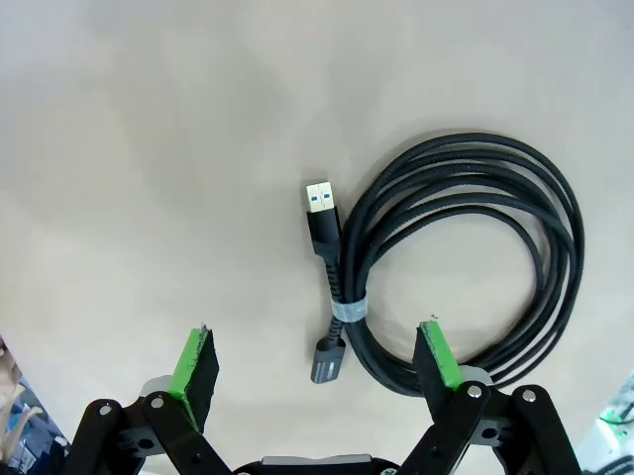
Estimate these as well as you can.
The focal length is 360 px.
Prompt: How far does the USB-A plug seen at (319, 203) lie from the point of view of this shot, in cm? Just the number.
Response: 16

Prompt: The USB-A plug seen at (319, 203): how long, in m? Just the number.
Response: 0.04

